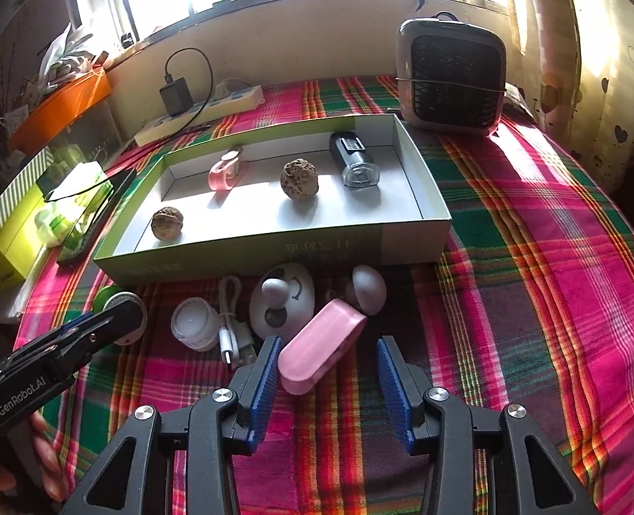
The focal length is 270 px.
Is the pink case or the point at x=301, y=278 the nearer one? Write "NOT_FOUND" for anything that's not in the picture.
Going with the pink case.
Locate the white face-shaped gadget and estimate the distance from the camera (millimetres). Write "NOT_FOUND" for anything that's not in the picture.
x=283, y=305, 126 mm
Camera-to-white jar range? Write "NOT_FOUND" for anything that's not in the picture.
131 mm.
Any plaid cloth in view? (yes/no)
yes
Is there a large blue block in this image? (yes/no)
no
